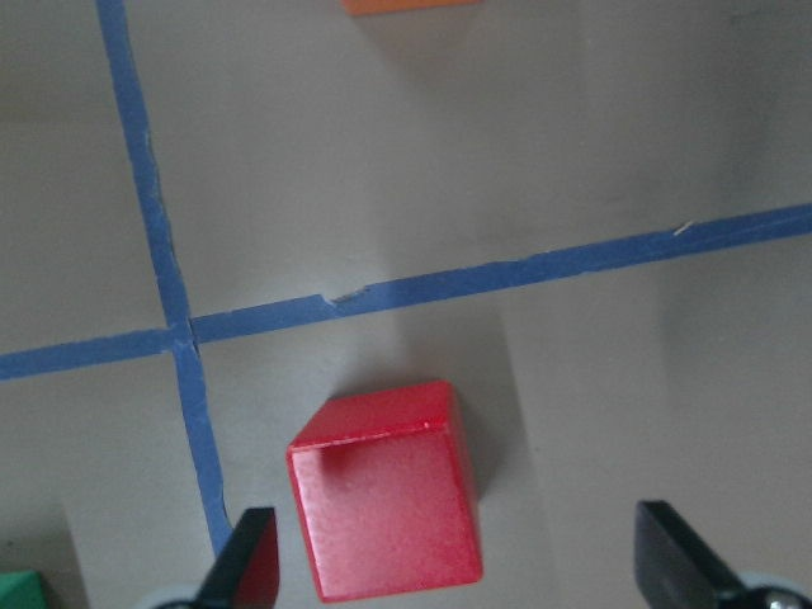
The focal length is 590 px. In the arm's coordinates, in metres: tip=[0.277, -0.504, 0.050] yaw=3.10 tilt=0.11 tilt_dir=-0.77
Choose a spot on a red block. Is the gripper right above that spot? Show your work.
Red block: pixel (378, 466)
Spot straight below the gripper: (452, 506)
Error right in the image ≈ -0.020 m
Error up in the image ≈ 0.011 m
Image right, in the arm's axes = (cos(yaw), sin(yaw)) = (cos(3.10), sin(3.10)) = (-0.999, 0.042)
Image up, in the arm's axes = (-sin(yaw), cos(yaw)) = (-0.042, -0.999)
Move = error right × image right + error up × image up = -0.020 × (-0.999, 0.042) + 0.011 × (-0.042, -0.999) = (0.020, -0.012) m
New position = tip + move = (0.277, -0.504) + (0.020, -0.012) = (0.297, -0.516) m
Length of the move = √(0.020² + (-0.012)²) = 0.023 m
Lined up (within 0.02 m)? 0.023 ≥ 0.02, so no
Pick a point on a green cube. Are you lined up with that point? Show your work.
Green cube: pixel (23, 589)
Spot straight below the gripper: (452, 506)
Error right in the image ≈ -0.165 m
Error up in the image ≈ -0.051 m
Image right, in the arm's axes = (cos(yaw), sin(yaw)) = (cos(3.10), sin(3.10)) = (-0.999, 0.042)
Image up, in the arm's axes = (-sin(yaw), cos(yaw)) = (-0.042, -0.999)
Move = error right × image right + error up × image up = -0.165 × (-0.999, 0.042) + (-0.051) × (-0.042, -0.999) = (0.167, 0.044) m
New position = tip + move = (0.277, -0.504) + (0.167, 0.044) = (0.444, -0.460) m
Length of the move = √(0.167² + 0.044²) = 0.173 m
Lined up (within 0.02 m)? 0.173 ≥ 0.02, so no
